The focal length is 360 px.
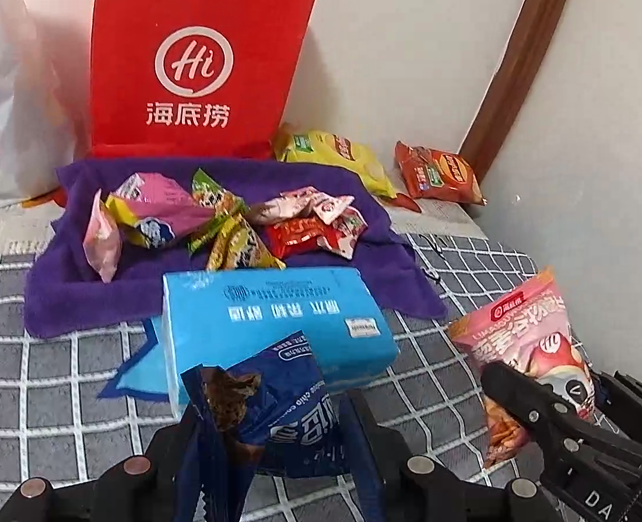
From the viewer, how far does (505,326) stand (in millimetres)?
164

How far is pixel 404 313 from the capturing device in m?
0.361

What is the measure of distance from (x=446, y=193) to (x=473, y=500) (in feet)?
2.040

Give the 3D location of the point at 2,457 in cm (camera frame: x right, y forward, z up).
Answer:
(-20.3, 13.4, -12.1)

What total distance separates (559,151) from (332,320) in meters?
0.607

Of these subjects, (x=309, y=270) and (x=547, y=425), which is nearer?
(x=547, y=425)

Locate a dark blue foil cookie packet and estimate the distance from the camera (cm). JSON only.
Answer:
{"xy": [278, 420], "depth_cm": 9.4}

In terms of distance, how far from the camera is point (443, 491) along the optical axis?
0.200 feet

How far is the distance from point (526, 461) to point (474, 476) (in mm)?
74

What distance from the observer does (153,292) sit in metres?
0.245

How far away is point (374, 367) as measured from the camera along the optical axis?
0.249 meters

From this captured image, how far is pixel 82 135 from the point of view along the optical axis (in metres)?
0.359

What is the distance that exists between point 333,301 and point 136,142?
0.990 feet

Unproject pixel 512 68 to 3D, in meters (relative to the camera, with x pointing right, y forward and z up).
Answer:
(0.396, 0.575, 0.397)

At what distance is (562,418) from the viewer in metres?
0.111

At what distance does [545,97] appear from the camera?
1.837 ft

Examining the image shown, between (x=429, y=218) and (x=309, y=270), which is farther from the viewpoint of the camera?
(x=429, y=218)

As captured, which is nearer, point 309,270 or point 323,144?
point 309,270
